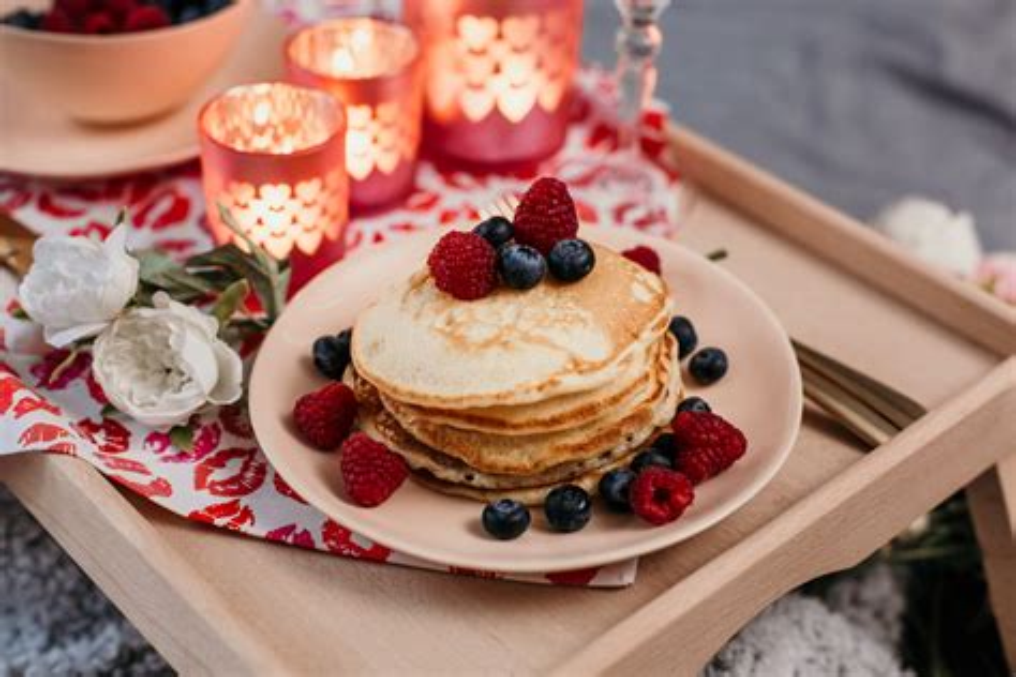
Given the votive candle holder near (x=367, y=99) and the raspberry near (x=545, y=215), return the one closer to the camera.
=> The raspberry
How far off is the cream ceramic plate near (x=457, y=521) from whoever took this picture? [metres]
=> 0.764 m
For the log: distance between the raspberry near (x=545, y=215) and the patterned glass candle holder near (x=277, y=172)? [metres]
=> 0.141 m
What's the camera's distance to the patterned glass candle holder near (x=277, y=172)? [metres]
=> 0.871 m
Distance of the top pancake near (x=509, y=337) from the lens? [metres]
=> 0.765 m
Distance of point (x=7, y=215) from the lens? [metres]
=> 0.945 m
